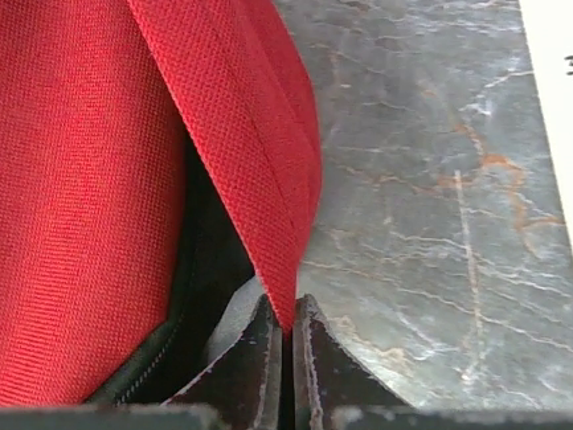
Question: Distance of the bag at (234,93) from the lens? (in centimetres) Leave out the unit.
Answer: 13.1

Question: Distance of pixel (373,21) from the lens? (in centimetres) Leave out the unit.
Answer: 21.1

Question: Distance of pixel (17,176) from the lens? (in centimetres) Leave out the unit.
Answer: 19.5

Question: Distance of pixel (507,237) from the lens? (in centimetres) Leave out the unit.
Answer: 20.8

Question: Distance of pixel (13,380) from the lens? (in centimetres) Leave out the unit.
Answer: 18.7

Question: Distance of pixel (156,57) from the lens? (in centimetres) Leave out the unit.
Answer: 12.5

